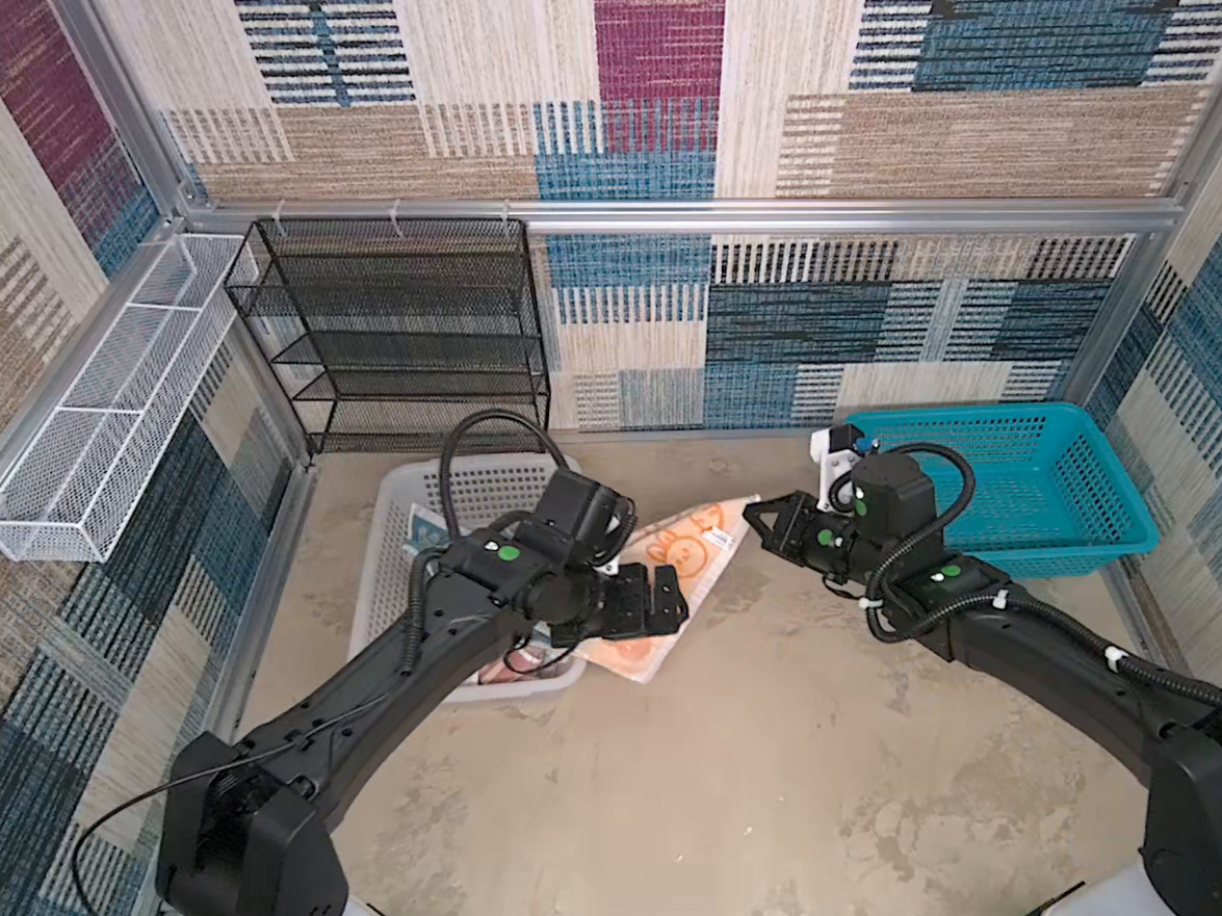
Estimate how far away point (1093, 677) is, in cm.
51.8
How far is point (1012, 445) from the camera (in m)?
1.262
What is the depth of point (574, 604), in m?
0.666
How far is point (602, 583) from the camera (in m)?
0.704
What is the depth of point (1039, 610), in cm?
58.1
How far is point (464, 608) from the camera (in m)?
0.542
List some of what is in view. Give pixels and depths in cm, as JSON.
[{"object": "black wire shelf rack", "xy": [427, 341], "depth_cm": 113.0}]
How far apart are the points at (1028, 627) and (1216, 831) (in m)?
0.168
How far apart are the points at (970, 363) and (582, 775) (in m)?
0.816
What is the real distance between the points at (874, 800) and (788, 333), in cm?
63.3
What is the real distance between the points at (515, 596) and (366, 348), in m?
0.716
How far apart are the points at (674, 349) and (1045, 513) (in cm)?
57.9
